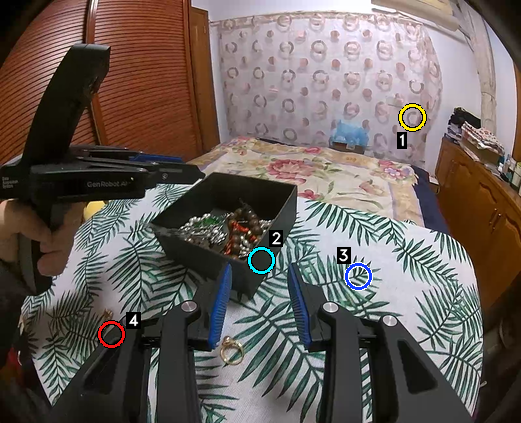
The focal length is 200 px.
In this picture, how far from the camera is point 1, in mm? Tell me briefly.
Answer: About 1272 mm from the camera.
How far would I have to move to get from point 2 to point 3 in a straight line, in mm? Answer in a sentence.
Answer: It comes to 109 mm.
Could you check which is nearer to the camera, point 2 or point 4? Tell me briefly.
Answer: Point 4, it seems.
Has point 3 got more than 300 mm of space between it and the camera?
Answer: no
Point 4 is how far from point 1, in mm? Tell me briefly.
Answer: Best guess: 2154 mm.
